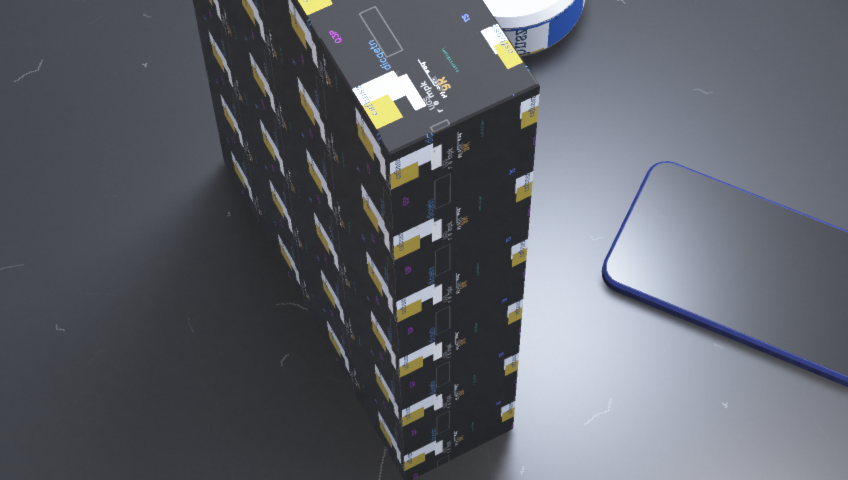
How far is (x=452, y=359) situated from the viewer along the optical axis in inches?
32.19

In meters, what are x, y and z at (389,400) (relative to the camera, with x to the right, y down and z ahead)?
(-0.015, 0.069, 0.853)

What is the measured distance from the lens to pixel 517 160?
698 millimetres

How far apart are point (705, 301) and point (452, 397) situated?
0.158m

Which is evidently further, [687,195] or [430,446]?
[687,195]

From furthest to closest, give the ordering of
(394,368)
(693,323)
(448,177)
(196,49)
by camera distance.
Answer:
(196,49), (693,323), (394,368), (448,177)

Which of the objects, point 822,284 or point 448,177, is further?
point 822,284

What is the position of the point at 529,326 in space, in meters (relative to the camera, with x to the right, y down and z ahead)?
(0.051, 0.041, 0.948)

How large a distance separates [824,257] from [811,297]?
2.3 cm

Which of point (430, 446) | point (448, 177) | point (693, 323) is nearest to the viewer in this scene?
point (448, 177)

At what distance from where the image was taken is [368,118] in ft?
2.151

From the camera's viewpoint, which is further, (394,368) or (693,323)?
(693,323)

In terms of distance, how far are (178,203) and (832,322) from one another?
1.063 feet

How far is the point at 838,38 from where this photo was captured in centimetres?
102.5

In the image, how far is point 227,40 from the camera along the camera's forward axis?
83.4 cm

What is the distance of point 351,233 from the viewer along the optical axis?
768mm

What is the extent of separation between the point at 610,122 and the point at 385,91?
1.176ft

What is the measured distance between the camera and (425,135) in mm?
652

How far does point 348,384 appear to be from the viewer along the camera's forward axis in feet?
3.067

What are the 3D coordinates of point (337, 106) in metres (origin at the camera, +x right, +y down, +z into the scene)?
(-0.030, -0.047, 0.690)

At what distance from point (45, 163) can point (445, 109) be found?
1.282 feet

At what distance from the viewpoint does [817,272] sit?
3.121ft

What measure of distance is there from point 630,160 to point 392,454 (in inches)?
7.87
